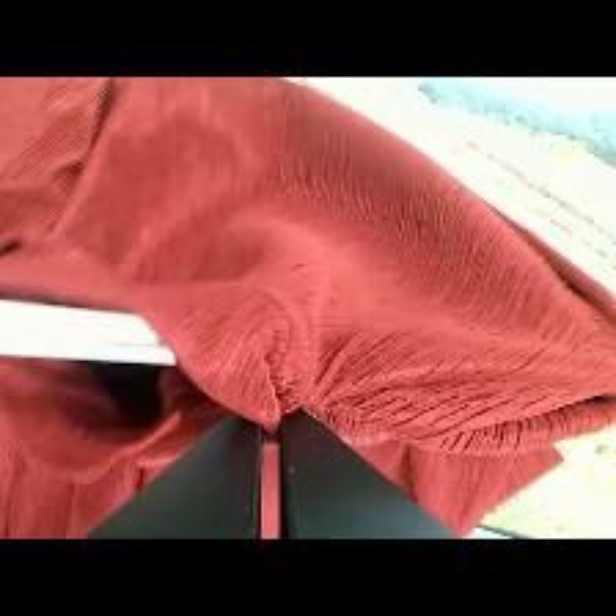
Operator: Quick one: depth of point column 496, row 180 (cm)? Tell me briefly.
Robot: Looks like 38.8 centimetres.
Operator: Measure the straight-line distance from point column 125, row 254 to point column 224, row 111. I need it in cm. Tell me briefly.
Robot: approx 10.7 centimetres
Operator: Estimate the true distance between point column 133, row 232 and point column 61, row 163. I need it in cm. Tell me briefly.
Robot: Straight line: 6.0 centimetres.
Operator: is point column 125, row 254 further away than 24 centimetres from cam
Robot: yes
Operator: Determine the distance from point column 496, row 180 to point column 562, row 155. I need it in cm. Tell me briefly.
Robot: Straight line: 4.0 centimetres.
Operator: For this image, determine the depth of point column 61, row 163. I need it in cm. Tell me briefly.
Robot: 38.6 centimetres.
